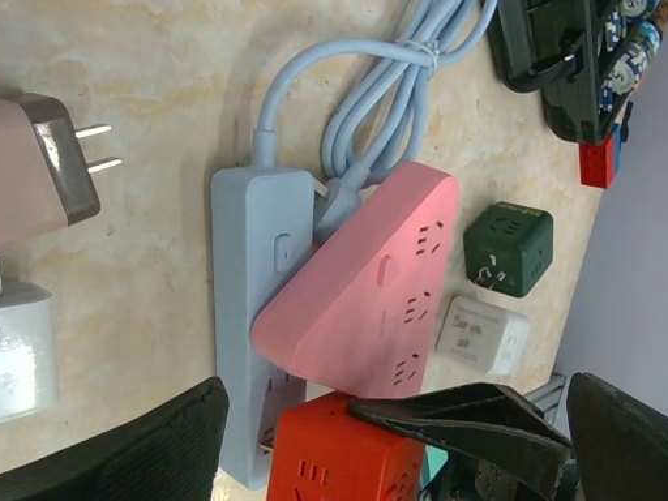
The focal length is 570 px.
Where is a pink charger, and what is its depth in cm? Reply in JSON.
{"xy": [343, 329], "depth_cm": 27.6}
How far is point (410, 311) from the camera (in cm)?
31.3
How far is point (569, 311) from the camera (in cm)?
84.5
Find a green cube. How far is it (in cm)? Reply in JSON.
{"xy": [508, 238], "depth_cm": 45.5}
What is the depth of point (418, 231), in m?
0.29
